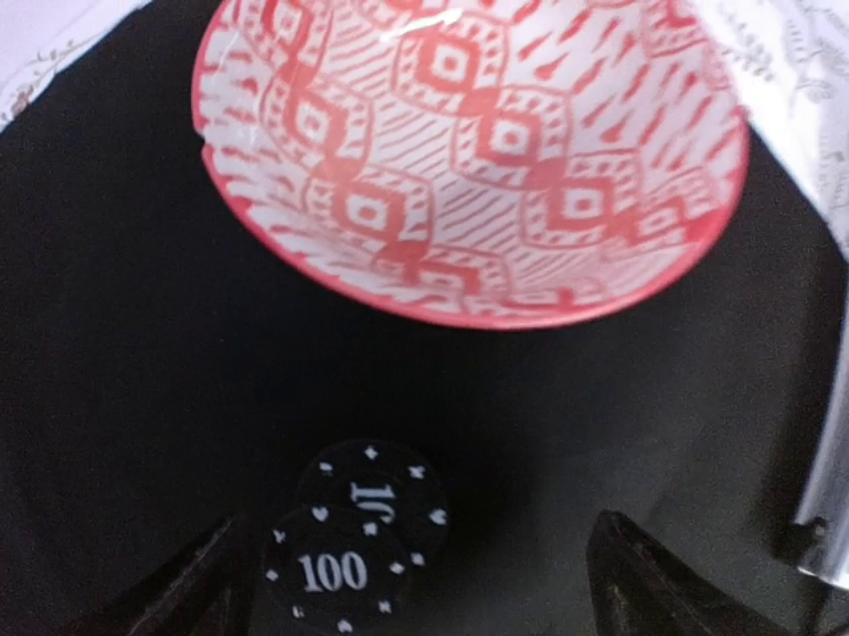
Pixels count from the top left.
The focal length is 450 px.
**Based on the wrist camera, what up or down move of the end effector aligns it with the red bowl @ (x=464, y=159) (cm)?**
up: 7.3 cm

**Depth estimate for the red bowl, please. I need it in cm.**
12.3 cm

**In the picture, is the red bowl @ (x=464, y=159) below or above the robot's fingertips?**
above

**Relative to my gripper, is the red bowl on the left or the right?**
right

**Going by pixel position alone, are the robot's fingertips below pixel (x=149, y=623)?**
no

